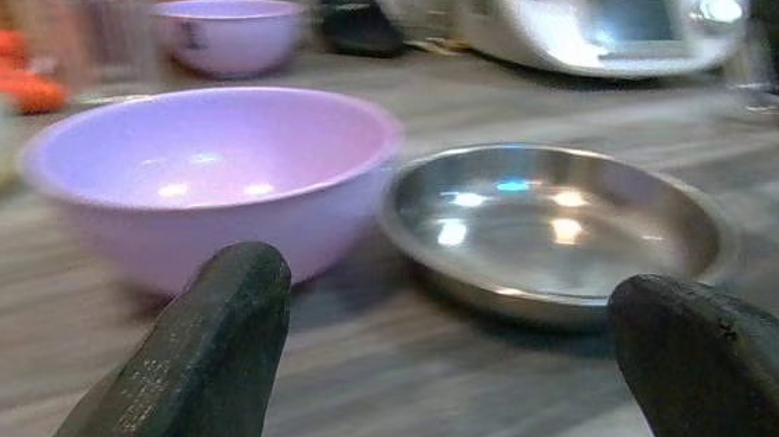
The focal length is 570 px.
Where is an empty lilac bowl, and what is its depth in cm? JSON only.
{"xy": [206, 181], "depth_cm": 27.3}
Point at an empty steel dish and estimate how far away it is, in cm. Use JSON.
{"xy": [553, 228], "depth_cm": 28.8}
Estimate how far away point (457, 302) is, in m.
0.235
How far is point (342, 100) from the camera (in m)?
0.271
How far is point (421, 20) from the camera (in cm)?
73.0
